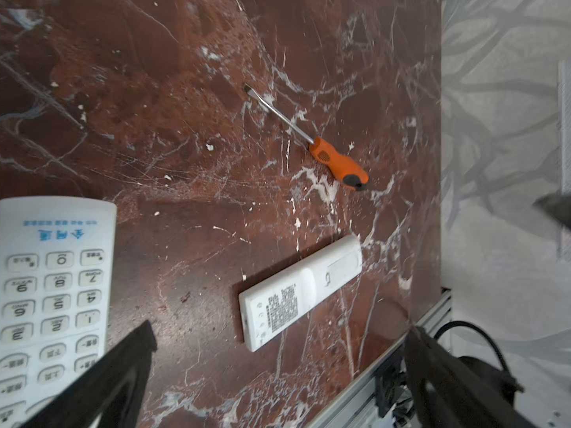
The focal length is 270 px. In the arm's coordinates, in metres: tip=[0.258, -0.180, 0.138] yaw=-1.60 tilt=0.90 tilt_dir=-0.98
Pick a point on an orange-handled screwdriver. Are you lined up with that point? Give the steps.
Orange-handled screwdriver: pixel (337, 161)
Spot straight below the gripper: (140, 270)
Offset right in the picture ≈ 0.204 m
Offset up in the picture ≈ 0.084 m
Picture right, in the arm's axes = (cos(yaw), sin(yaw)) = (cos(-1.60), sin(-1.60)) = (-0.029, -1.000)
Picture up, in the arm's axes = (-sin(yaw), cos(yaw)) = (1.000, -0.029)
Move = offset right · picture right + offset up · picture up = 0.204 · (-0.029, -1.000) + 0.084 · (1.000, -0.029) = (0.078, -0.206) m
Goal = tip + move = (0.258, -0.180) + (0.078, -0.206) = (0.336, -0.386) m
Length of the move = √(0.078² + (-0.206)²) = 0.220 m
Lined up (within 0.02 m)? 0.220 ≥ 0.02, so no
